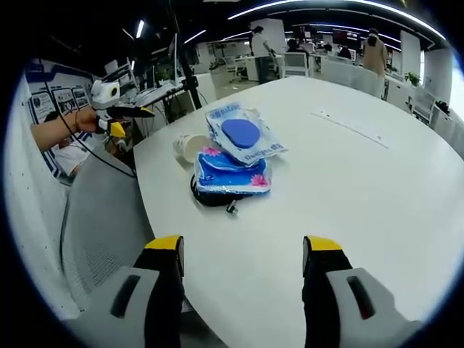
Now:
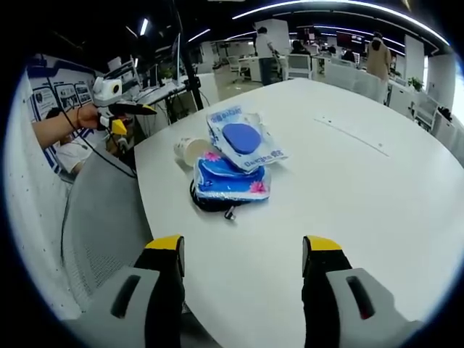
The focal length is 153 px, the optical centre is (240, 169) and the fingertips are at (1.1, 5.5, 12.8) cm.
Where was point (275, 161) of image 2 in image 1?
[275, 154]
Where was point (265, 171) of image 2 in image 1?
[266, 164]
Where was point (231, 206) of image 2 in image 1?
[233, 200]
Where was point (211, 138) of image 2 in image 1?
[210, 134]
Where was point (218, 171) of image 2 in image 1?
[219, 165]
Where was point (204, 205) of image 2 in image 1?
[205, 200]
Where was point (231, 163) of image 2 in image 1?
[231, 157]
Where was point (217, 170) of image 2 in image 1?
[218, 164]
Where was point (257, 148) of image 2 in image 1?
[257, 142]
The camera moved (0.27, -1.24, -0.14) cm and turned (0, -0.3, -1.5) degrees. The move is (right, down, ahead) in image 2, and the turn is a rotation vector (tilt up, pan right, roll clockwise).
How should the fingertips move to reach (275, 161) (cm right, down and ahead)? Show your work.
In image 1: (275, 154)
Lens distortion: small
With the camera's turn undone = (275, 154) rotated by (0, 0.3, 1.5) degrees = (276, 155)
Shift in y = 155 - 161 = -6 px, too small to triangulate
Estimated depth: about 29.6 cm
Right of the camera = (x - centre x) * depth / focal length = (275 - 240) * 29.6 / 153 = 6.8 cm
Down from the camera = (y - centre y) * depth / focal length = (161 - 169) * 29.6 / 153 = -1.5 cm
From the fingertips = (right, down, depth) - fingertips = (6.8, -1.5, 29.6) - (1.1, 5.5, 12.8) = (5.7, -7.0, 16.8) cm
Is that point where the fingertips would close? no
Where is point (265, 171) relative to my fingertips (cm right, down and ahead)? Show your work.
In image 1: (266, 164)
Lens distortion: small
With the camera's turn undone = (266, 164) rotated by (0, 0.3, 1.5) degrees = (267, 165)
Shift in y = 165 - 171 = -6 px, too small to triangulate
Estimated depth: about 28.5 cm
Right of the camera = (x - centre x) * depth / focal length = (265 - 240) * 28.5 / 153 = 4.7 cm
Down from the camera = (y - centre y) * depth / focal length = (171 - 169) * 28.5 / 153 = 0.4 cm
From the fingertips = (right, down, depth) - fingertips = (4.7, 0.4, 28.5) - (1.1, 5.5, 12.8) = (3.6, -5.1, 15.7) cm
Is that point where the fingertips would close? no
